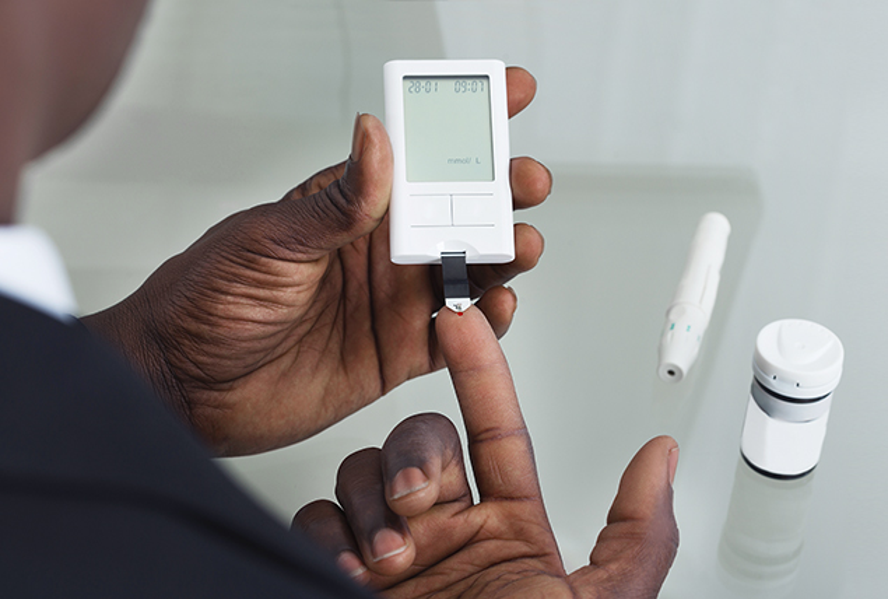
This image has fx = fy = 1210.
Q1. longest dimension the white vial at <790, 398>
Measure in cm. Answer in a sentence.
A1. Tip to tip, the white vial at <790, 398> measures about 6.9 cm.

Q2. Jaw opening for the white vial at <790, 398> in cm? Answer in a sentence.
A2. The white vial at <790, 398> is roughly 3.4 cm across.

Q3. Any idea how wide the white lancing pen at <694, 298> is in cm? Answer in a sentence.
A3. The estimated width of the white lancing pen at <694, 298> is 1.9 cm.

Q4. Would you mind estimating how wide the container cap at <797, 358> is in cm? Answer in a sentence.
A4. To fit around the container cap at <797, 358>, the fingers should spread 3.7 cm.

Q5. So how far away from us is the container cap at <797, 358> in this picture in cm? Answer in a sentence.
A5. Seen from the camera, the container cap at <797, 358> lies at a depth of 51.1 cm.

